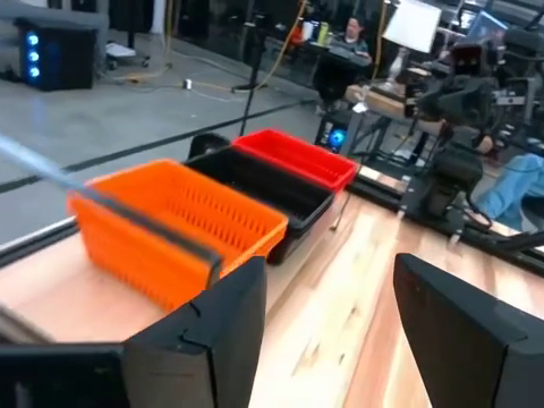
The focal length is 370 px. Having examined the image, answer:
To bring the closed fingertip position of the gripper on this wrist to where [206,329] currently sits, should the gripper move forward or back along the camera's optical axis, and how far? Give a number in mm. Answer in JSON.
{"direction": "back", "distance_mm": 44}

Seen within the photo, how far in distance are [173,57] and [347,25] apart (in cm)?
212.0

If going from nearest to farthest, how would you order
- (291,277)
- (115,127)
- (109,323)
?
(109,323) → (291,277) → (115,127)

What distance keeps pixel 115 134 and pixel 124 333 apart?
101.36 inches

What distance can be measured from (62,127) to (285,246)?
259.6 cm

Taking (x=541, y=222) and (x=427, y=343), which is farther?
(x=541, y=222)

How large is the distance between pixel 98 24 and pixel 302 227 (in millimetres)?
3505

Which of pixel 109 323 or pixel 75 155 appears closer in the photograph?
pixel 109 323

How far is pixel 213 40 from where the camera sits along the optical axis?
4326 millimetres

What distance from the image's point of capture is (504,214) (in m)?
2.389

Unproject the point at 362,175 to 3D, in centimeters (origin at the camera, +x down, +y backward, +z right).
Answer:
(-6.3, -78.9, 19.7)

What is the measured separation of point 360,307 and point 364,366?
8.7cm

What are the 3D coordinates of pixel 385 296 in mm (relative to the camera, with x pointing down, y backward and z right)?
(120, -464, 148)

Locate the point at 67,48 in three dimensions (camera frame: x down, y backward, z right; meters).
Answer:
(-1.224, -2.980, -1.601)

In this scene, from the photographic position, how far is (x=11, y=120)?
2.404 metres

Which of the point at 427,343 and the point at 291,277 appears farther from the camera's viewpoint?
the point at 291,277

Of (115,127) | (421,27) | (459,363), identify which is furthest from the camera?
(115,127)

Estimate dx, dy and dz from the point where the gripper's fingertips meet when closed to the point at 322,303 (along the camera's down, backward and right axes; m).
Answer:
(0.096, -0.316, 0.042)

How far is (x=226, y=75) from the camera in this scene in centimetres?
435.7

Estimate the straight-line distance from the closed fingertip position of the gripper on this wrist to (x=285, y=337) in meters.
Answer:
0.283

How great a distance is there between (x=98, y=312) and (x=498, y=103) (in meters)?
0.524

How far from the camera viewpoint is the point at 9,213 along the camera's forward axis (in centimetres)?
158.7

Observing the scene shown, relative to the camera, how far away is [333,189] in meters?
0.445

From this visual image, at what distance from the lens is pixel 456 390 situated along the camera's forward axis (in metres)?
0.071

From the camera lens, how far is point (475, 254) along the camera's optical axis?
636 millimetres

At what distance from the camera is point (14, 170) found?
1864 mm

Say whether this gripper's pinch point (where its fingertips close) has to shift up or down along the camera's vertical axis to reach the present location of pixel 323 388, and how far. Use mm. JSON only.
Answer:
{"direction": "down", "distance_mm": 147}
